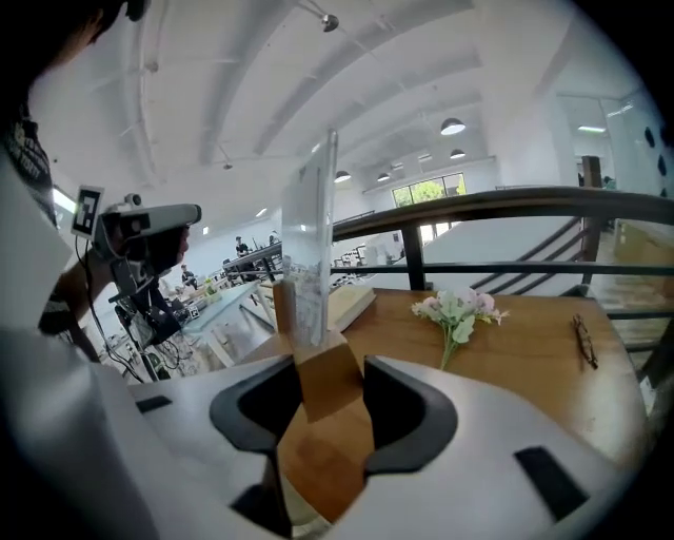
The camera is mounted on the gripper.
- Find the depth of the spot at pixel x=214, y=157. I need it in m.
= 2.617
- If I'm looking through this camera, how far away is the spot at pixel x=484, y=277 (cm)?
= 143.2
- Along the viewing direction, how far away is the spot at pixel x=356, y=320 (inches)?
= 19.2
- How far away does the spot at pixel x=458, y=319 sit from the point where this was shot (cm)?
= 29.5
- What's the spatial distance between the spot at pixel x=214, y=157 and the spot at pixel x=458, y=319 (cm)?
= 477.0
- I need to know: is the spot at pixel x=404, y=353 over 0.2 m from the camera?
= yes
